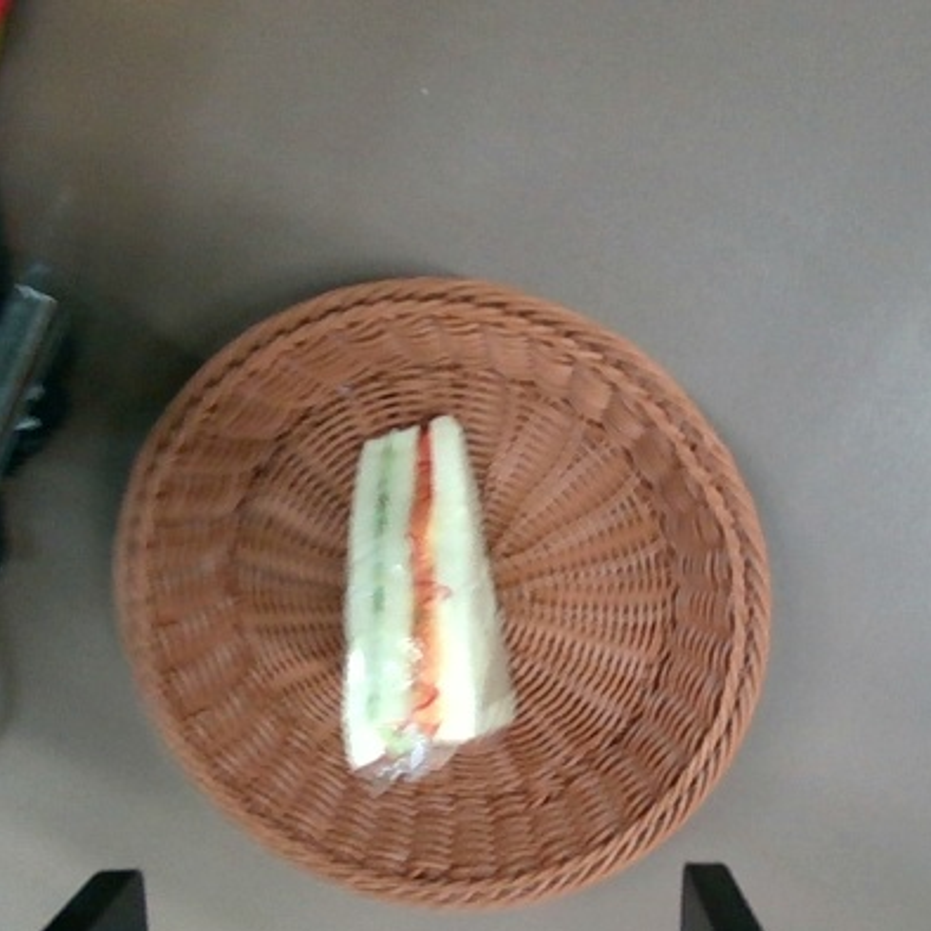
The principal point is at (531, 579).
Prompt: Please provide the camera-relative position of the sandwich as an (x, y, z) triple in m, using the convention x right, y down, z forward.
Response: -0.044, 0.010, 0.358

